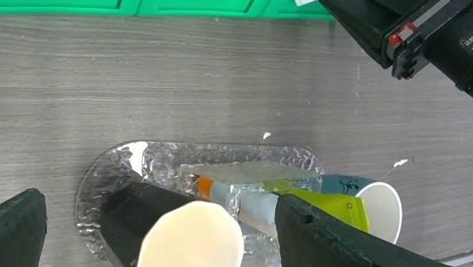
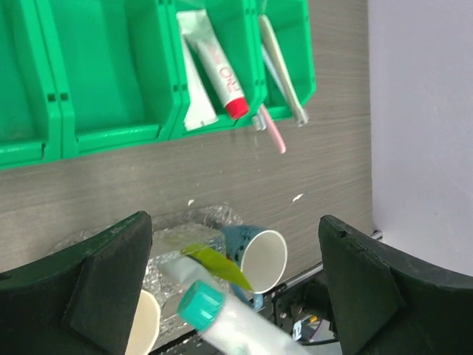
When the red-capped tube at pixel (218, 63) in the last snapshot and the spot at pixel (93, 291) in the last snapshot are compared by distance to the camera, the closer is the spot at pixel (93, 291) in the last snapshot.
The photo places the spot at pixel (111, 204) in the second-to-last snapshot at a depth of 12.7 inches.
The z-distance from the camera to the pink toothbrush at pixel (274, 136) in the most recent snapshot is 17.9 inches.
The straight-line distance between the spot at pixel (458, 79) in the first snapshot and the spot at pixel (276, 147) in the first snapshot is 7.1 inches.
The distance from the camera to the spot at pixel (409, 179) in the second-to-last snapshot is 24.3 inches.
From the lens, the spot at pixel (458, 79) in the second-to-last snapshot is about 13.8 inches away.
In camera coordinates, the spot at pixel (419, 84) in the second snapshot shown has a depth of 26.9 inches.
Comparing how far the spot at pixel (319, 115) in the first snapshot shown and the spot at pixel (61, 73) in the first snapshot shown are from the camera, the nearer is the spot at pixel (61, 73) in the first snapshot shown.
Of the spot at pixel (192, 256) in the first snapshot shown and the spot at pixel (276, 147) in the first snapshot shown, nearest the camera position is the spot at pixel (192, 256) in the first snapshot shown.
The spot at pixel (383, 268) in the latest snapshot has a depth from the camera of 3.2 inches.
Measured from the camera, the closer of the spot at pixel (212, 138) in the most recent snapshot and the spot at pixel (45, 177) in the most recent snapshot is the spot at pixel (45, 177) in the most recent snapshot.
